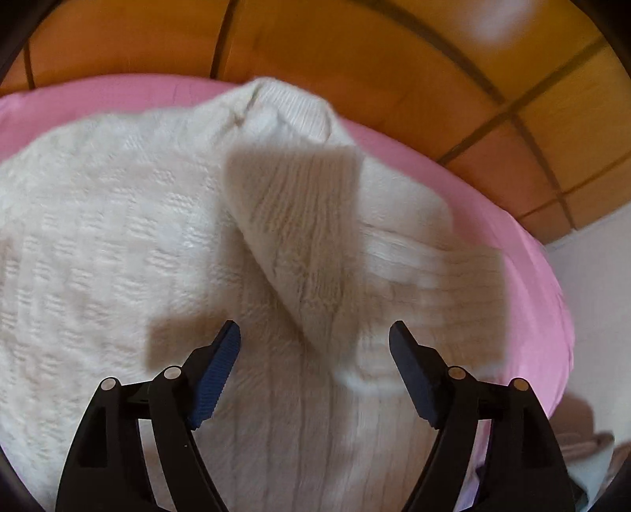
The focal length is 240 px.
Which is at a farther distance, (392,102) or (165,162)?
(392,102)

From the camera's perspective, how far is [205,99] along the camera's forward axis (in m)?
0.171

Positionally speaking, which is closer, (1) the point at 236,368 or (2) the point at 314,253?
(1) the point at 236,368

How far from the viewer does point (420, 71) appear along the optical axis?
0.225 meters

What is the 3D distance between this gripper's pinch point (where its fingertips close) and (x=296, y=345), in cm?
1.7

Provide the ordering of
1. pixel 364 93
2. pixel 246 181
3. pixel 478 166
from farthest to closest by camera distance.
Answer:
pixel 478 166 → pixel 364 93 → pixel 246 181

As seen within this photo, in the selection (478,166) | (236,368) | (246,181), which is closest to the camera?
(236,368)

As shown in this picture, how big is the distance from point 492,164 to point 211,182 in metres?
0.489

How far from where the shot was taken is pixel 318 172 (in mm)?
183

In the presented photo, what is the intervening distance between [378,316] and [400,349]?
0.199 ft

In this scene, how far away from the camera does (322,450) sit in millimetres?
112

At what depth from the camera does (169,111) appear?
148 mm

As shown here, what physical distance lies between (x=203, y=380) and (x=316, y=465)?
0.321 feet

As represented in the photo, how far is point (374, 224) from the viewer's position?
189 mm

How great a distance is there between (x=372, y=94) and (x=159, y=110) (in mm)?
269

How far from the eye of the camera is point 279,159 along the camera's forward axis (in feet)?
0.564

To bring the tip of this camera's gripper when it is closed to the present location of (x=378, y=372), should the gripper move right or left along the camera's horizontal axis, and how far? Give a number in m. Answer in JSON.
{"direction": "right", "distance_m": 0.041}

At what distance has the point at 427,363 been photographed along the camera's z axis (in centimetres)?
7.8

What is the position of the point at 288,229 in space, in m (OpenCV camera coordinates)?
(-0.017, -0.021, 0.154)

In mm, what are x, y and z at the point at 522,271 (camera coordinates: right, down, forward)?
(407, 19, 346)

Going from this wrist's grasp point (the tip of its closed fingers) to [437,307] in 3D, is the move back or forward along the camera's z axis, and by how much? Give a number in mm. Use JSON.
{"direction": "forward", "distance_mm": 50}

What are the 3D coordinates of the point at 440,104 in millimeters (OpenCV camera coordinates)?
(186, -234, 269)

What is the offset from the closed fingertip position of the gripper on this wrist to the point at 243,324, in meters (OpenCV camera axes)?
(-0.039, 0.000, -0.004)

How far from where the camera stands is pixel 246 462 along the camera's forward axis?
0.095 m

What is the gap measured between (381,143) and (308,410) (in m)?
0.264

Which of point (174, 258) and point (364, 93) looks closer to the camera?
point (174, 258)

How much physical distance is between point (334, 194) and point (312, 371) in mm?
126
